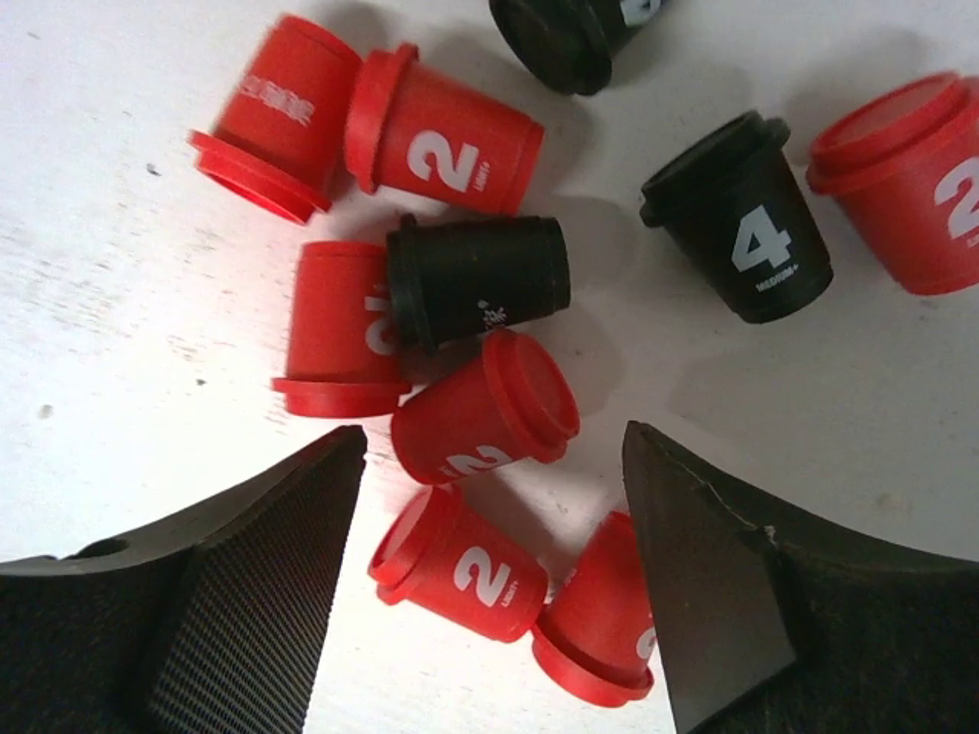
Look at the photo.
Operator: So how far away from us is the black-lidded cup at <464, 279> in this picture? A rough figure will do. Answer in a sentence.
Robot: I'd estimate 5 inches.
